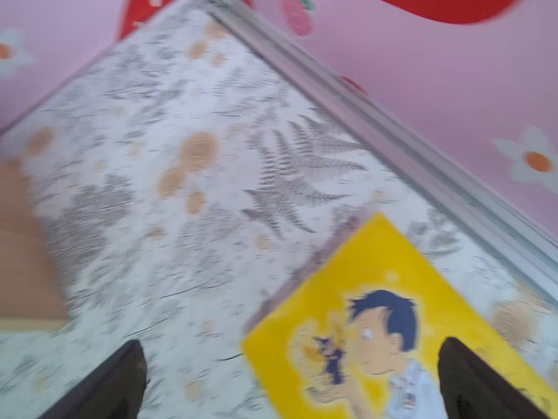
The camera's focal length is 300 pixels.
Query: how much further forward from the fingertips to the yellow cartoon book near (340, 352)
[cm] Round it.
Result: Approx. 8cm
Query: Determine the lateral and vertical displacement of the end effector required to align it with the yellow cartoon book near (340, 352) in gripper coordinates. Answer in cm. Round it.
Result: Right: 4cm, then down: 10cm
